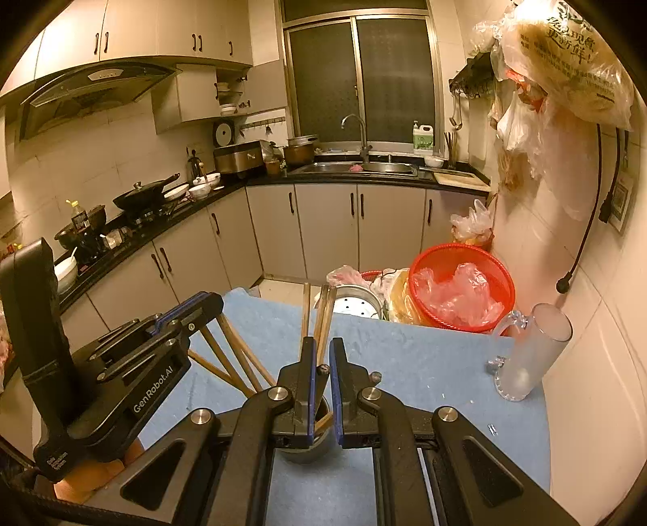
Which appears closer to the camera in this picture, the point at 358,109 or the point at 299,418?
the point at 299,418

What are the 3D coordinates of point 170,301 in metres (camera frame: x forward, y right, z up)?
(1.047, -0.724, -0.104)

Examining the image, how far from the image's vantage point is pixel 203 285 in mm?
1267

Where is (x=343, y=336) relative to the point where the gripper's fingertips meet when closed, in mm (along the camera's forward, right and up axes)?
(314, 42, -67)

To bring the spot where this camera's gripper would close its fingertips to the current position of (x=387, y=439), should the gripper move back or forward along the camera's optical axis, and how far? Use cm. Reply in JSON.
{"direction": "back", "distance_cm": 7.3}

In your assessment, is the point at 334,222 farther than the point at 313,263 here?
No

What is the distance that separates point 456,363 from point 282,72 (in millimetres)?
2052

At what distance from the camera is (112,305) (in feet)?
2.417

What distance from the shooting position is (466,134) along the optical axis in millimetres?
1210

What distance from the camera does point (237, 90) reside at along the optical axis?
4.985 feet

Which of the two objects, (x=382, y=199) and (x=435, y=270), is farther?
(x=382, y=199)

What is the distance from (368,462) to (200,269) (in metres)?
1.234

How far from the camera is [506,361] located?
0.986 ft

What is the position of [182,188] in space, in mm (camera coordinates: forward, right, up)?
(1325, -869, 577)

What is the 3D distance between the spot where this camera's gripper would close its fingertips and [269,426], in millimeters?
67

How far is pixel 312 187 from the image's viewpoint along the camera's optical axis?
1330 millimetres

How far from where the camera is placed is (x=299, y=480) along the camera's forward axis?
0.240m

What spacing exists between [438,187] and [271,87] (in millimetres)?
1461

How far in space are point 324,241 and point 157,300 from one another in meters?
1.010

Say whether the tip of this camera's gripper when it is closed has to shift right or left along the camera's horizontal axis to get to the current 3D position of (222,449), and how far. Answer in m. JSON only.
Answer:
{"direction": "left", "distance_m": 0.032}

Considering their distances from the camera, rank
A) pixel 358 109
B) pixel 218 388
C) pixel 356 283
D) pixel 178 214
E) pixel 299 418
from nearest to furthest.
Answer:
pixel 299 418
pixel 218 388
pixel 356 283
pixel 178 214
pixel 358 109

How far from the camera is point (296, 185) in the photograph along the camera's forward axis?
1351 mm

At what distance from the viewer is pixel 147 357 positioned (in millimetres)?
105

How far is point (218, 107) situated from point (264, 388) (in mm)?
1796

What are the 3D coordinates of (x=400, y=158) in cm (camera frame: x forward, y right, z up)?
(149.4, 56.2, 83.4)

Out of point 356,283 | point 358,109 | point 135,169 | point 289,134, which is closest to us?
point 356,283

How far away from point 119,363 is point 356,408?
12.5 centimetres
